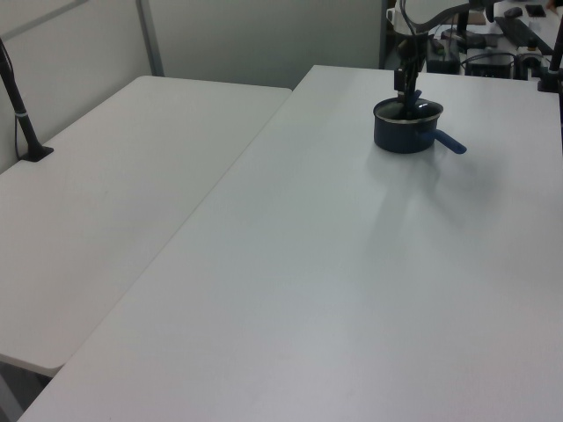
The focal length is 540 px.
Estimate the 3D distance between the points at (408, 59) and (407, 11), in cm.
18.8
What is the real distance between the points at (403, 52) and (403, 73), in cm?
5.0
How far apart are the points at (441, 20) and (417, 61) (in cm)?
23.9
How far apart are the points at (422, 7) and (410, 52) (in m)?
0.196
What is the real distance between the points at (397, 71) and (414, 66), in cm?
5.5
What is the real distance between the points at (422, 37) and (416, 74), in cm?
12.0
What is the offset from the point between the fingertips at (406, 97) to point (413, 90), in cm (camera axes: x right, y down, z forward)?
1.9, -1.9, 1.5
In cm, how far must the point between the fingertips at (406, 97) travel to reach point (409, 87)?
3.3
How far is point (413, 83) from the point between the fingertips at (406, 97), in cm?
3.9
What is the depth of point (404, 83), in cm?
128.8
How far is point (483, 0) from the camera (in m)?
1.003
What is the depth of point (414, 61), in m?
1.316
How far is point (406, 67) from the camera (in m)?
1.284
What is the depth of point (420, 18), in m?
1.086
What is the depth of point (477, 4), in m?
1.014
